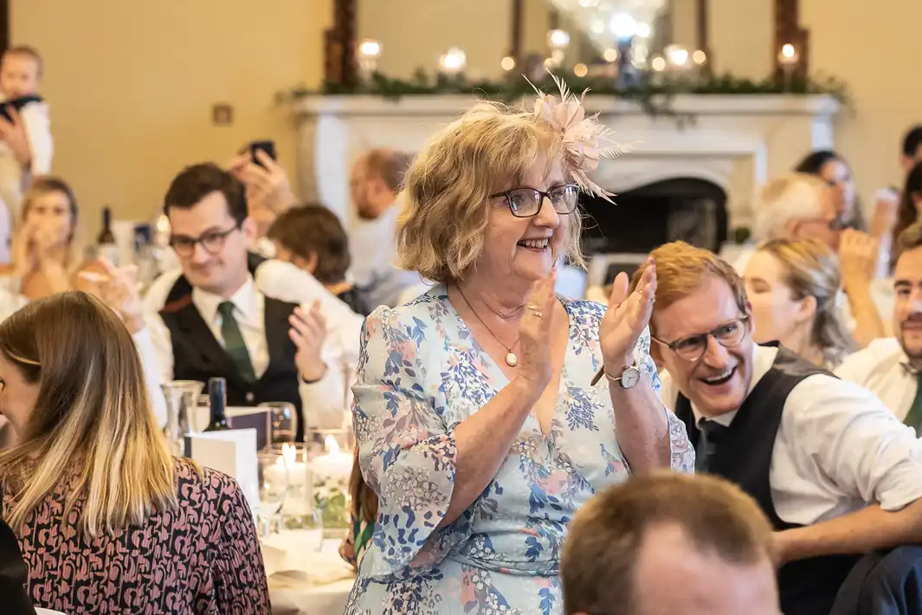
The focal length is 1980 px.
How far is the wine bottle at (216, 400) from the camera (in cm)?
444.1
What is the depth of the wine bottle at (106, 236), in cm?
829.7
